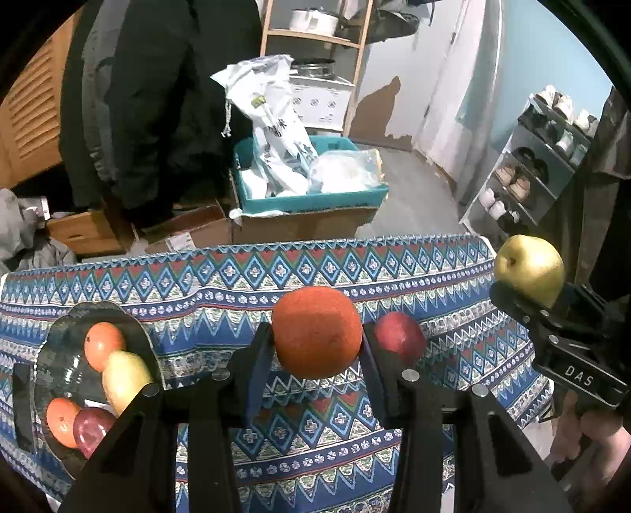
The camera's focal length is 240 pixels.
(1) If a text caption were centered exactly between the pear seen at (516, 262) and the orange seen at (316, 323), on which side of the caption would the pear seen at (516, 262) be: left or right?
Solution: right
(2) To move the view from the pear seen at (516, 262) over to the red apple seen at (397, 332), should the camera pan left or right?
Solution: left
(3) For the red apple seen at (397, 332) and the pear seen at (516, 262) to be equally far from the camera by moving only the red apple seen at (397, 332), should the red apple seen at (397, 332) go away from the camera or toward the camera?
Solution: toward the camera
